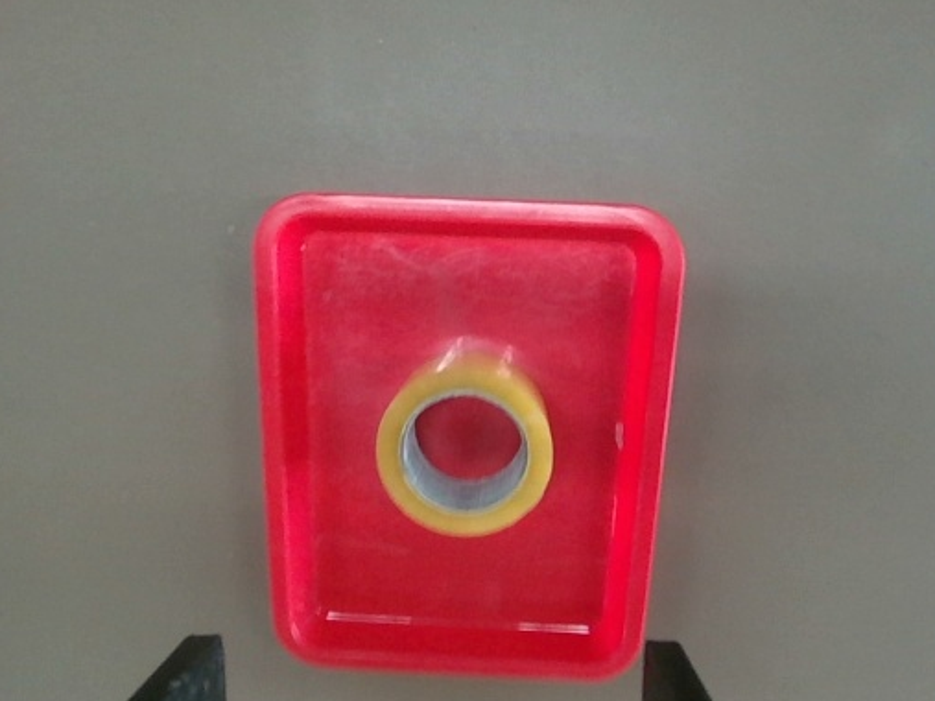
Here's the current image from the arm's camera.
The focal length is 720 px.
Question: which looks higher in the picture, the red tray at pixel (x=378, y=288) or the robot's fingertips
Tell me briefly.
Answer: In the picture, the red tray at pixel (x=378, y=288) appears higher than the robot's fingertips.

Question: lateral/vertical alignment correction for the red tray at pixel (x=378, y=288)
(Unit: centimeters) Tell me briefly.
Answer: Move 5.8 centimeters left and 9.5 centimeters up to align with the red tray at pixel (x=378, y=288).

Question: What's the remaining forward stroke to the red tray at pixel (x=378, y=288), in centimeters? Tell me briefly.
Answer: Something like 32.3 centimeters.

